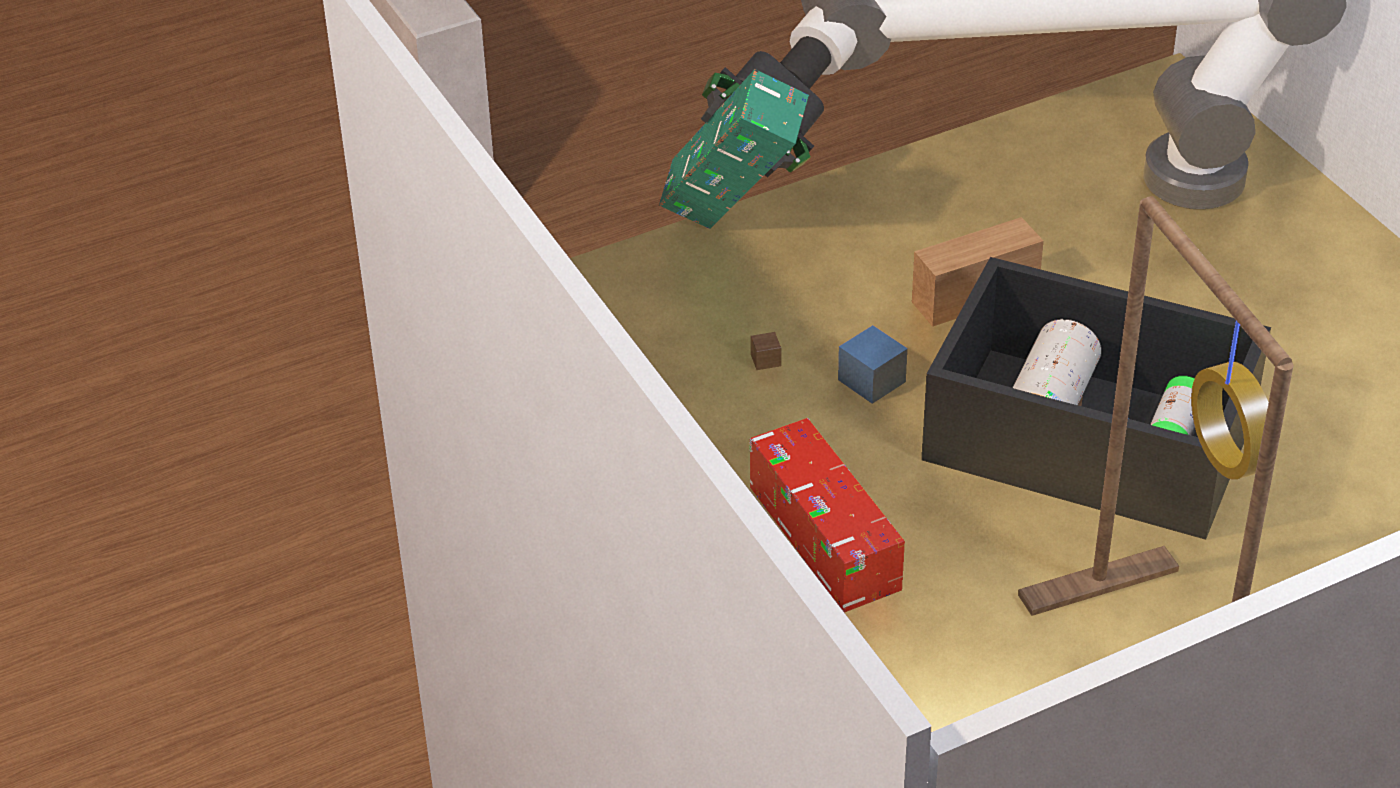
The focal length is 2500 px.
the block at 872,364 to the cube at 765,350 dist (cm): 12
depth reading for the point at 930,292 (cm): 271
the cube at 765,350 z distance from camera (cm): 267
